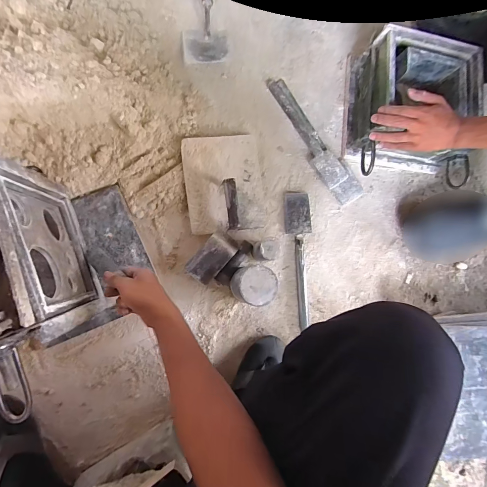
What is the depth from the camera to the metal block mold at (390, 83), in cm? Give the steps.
Opposite edges: (410, 26), (410, 172)
Real size across the view ≈ 32.6 cm
Size in pixels = 172 - 26 = 146 px
Focal length ≈ 300 px
Distance = focal length × real size / size in pixels = 300 × 32.6 / 146 = 67.0 cm
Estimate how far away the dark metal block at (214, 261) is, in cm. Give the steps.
Opposite edges: (230, 236), (194, 278)
Real size across the view ≈ 11.3 cm
Size in pixels = √((230 - 194)² + (278 - 236)²) = 55 px
Distance = focal length × real size / size in pixels = 300 × 11.3 / 55 = 61.6 cm
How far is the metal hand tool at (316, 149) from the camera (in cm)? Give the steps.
Opposite edges: (266, 80), (355, 200)
Real size across the view ≈ 34.7 cm
Size in pixels = √((355 - 266)² + (200 - 80)²) = 149 px
Distance = focal length × real size / size in pixels = 300 × 34.7 / 149 = 69.9 cm
